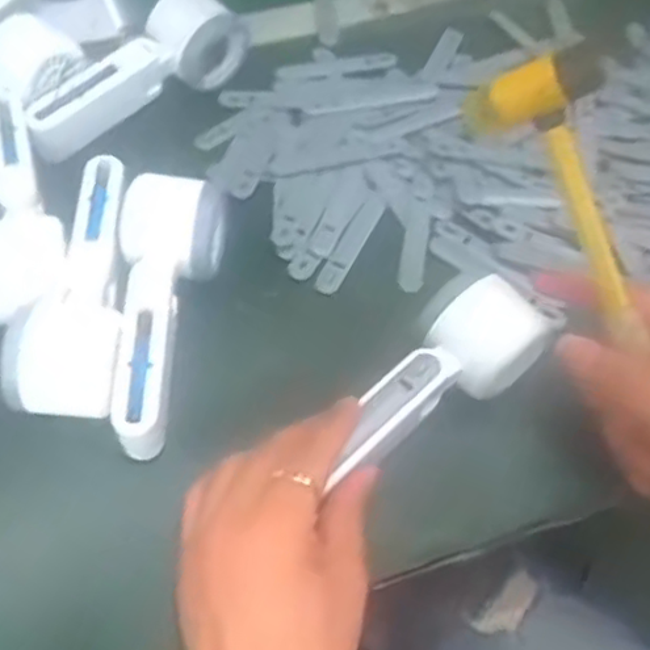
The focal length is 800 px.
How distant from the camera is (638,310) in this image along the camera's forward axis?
1.342 feet

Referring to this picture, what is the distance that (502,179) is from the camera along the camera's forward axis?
53.9 cm

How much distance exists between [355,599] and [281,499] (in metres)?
0.051

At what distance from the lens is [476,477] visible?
1.440 ft

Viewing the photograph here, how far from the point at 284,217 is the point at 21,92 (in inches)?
7.56

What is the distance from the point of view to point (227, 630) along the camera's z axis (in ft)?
1.053

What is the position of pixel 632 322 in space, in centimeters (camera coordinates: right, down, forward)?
(15.2, -0.2, 40.6)

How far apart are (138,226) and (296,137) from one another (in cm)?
14.7

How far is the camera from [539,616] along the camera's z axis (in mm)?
496

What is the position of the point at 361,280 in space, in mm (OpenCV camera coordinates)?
(22, -28, 491)

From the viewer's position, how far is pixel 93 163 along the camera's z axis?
0.477 meters

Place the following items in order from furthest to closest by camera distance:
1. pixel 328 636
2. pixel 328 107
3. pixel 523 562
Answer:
pixel 328 107, pixel 523 562, pixel 328 636

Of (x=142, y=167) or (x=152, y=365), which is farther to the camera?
(x=142, y=167)

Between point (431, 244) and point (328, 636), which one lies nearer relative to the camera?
point (328, 636)

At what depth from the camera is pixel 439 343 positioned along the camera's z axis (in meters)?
0.425

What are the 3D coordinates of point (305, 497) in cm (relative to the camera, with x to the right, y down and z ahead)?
(-0.9, 7.3, 34.3)

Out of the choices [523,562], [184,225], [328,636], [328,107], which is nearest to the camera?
[328,636]

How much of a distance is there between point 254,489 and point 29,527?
144 mm

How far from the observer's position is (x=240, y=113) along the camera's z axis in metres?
0.562

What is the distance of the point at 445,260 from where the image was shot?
0.508 meters

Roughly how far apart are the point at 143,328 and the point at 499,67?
14.14 inches

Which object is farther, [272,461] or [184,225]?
[184,225]

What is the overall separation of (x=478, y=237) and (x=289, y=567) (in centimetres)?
26.7
